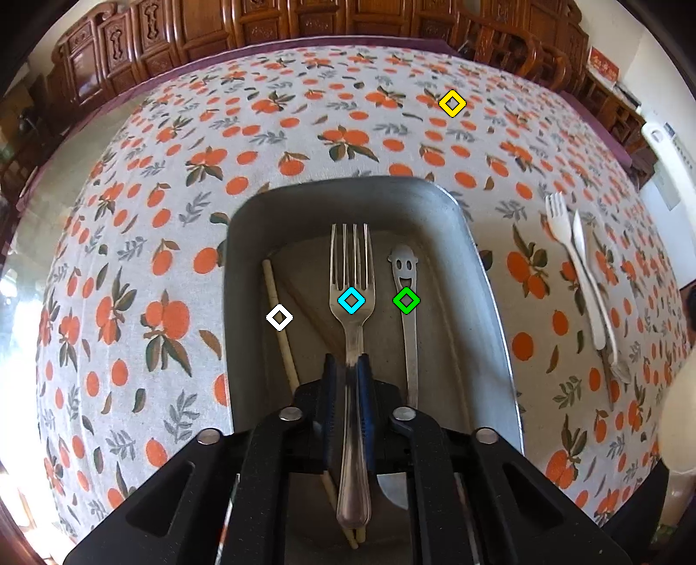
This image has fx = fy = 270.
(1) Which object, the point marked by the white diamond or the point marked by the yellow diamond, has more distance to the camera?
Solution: the point marked by the yellow diamond
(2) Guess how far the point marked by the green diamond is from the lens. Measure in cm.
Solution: about 16.3 centimetres
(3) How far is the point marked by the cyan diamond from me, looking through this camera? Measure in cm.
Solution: about 14.9 centimetres
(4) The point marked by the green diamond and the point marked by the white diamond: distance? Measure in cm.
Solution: about 7.8 centimetres
